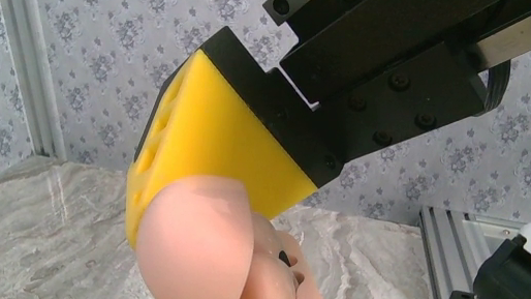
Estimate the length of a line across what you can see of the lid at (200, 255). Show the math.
True size ≈ 1.9 cm
Opposite edges: (136, 238), (247, 268)
Size in pixels = sqrt((247 - 136)^2 + (268 - 238)^2) = 115 px
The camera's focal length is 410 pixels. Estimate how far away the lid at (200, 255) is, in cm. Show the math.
Distance = focal length * true size / size in pixels = 410 * 1.9 / 115 = 6.8 cm
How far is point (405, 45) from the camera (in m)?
0.113
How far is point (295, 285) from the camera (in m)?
0.077
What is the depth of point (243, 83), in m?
0.125
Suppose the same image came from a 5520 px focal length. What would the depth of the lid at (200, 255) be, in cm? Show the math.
Distance = focal length * true size / size in pixels = 5520 * 1.9 / 115 = 91.2 cm
